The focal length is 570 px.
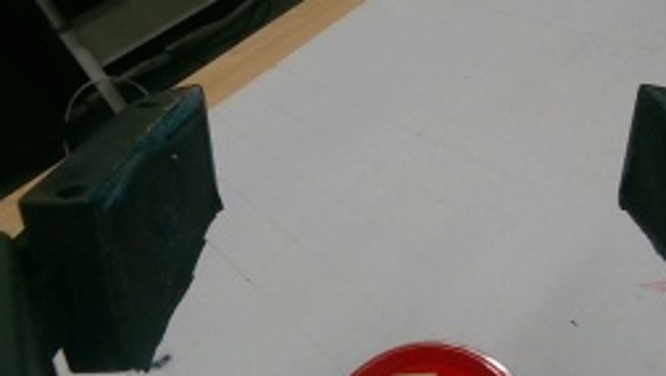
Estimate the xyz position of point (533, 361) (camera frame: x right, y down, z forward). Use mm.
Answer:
(74, 64, 207)

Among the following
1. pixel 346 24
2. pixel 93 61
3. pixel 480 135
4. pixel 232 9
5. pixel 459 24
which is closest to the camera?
pixel 480 135

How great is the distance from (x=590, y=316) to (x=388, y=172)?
5.06 inches

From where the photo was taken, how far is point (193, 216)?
0.333 feet

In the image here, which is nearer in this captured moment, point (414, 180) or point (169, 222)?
point (169, 222)

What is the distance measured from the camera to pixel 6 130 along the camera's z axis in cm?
160.6

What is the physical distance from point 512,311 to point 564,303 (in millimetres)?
21

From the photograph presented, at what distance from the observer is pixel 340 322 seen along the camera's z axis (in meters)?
0.249

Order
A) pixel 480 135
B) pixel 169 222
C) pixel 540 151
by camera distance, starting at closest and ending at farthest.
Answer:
pixel 169 222
pixel 540 151
pixel 480 135

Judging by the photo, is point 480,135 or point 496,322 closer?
point 496,322

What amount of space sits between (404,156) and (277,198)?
0.239 ft

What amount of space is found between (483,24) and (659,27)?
10.9cm

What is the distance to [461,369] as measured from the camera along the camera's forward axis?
0.201 meters

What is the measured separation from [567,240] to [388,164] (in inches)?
4.16

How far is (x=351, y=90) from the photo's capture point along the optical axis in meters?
0.366

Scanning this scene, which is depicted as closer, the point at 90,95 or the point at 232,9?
the point at 90,95

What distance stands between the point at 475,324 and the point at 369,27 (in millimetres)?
260

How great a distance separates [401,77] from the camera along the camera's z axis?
359 mm

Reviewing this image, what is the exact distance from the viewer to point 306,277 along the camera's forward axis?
10.71 inches

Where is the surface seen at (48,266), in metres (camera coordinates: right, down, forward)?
(-0.035, 0.010, 0.075)

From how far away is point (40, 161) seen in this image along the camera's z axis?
1.697m

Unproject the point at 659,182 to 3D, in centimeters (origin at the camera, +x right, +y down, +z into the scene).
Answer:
(5.6, -0.1, 9.4)

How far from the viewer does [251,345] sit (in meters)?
0.257
